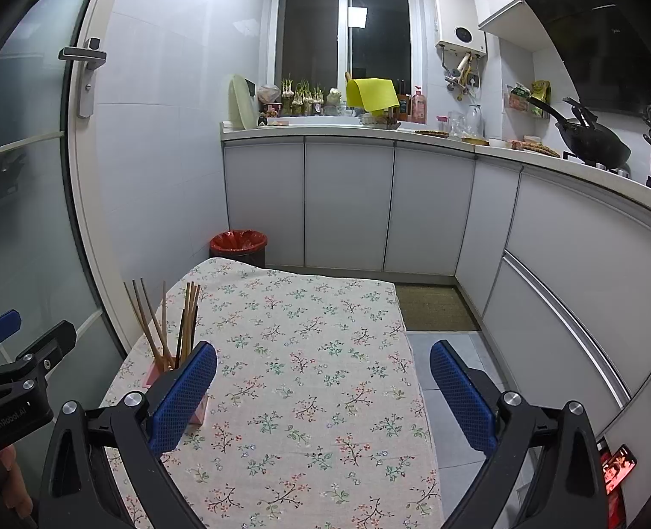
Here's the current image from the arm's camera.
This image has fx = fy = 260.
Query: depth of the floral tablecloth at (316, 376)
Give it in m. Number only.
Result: 0.464
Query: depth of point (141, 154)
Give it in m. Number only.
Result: 0.597
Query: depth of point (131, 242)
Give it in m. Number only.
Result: 0.614
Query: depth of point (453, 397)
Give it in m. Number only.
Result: 0.087
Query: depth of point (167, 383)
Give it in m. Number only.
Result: 0.076
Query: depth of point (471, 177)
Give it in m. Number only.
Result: 1.062
